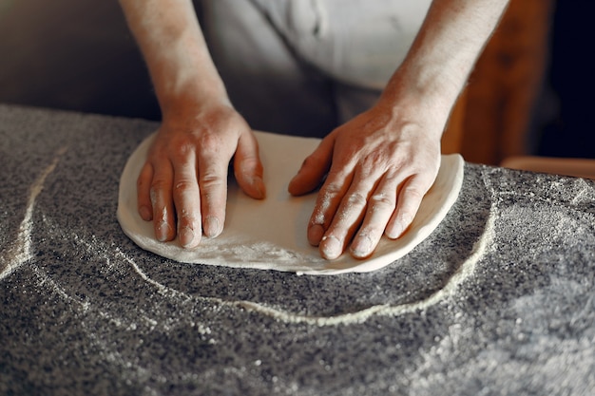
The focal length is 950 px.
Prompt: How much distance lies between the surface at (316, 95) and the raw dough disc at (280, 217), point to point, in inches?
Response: 15.2 inches

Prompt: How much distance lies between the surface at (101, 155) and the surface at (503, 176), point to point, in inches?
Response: 18.1 inches

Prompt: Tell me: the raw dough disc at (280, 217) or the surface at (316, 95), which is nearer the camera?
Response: the raw dough disc at (280, 217)

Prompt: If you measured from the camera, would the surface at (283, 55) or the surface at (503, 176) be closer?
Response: the surface at (503, 176)

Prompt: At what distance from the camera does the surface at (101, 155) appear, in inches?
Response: 43.4 inches

